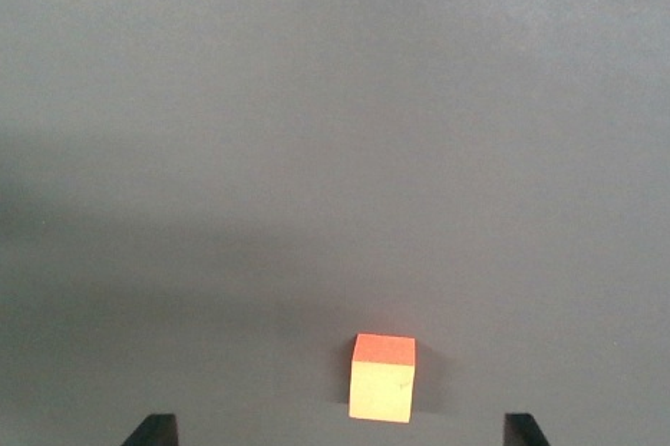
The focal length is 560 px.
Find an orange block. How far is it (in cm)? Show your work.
Location: (383, 357)
Edge pixels: (378, 419), (386, 336)
Apparent span = √((386 − 378)² + (419 − 336)²) = 83 px
True span ≈ 8.2 cm
Distance from the camera = focal length × true span / apparent span = 560 × 8.2 / 83 = 55.3 cm
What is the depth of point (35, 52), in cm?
53.4
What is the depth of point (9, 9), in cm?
52.5
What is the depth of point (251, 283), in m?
0.579
